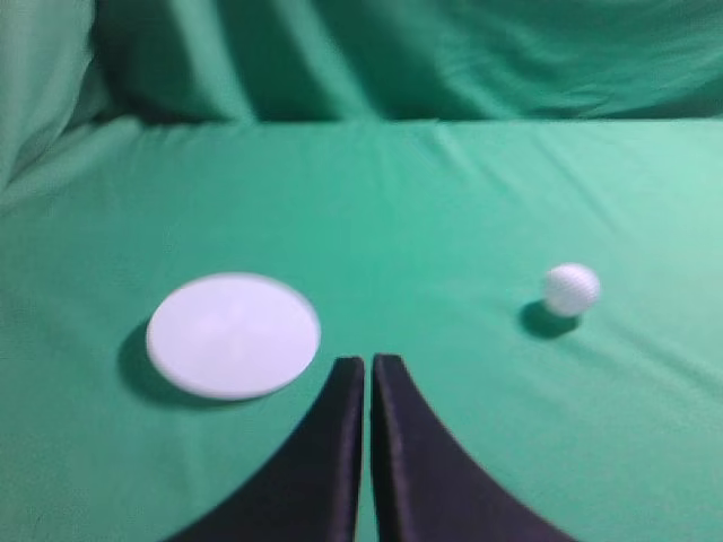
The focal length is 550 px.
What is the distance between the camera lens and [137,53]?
0.53 metres

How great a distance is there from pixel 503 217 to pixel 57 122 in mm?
386

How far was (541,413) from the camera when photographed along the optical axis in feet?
1.04

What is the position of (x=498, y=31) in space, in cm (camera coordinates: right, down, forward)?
(13.0, -21.8, 54.1)

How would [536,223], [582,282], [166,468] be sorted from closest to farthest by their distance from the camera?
[166,468]
[582,282]
[536,223]

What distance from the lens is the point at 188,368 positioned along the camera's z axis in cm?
31.8

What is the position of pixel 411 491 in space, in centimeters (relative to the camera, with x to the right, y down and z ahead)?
(0.6, 3.0, 7.0)

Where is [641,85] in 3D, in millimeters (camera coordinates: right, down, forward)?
(297, -182, 600)

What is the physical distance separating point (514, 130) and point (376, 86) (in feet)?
0.52

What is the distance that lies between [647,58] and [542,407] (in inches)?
17.18

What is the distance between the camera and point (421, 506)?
0.219 ft

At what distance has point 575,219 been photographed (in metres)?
0.48

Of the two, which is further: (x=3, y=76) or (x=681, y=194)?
(x=681, y=194)

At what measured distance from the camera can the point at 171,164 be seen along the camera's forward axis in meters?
0.51

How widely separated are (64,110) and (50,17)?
7.6cm

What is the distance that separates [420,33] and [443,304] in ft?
0.95

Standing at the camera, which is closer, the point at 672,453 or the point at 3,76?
the point at 672,453

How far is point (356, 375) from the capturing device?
104mm

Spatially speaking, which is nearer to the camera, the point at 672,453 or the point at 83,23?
the point at 672,453

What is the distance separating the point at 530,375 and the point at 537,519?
29.0 centimetres

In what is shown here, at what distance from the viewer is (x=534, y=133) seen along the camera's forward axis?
60.2 centimetres

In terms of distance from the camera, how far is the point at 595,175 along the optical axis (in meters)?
0.54

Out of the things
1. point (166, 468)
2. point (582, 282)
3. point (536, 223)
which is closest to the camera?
point (166, 468)
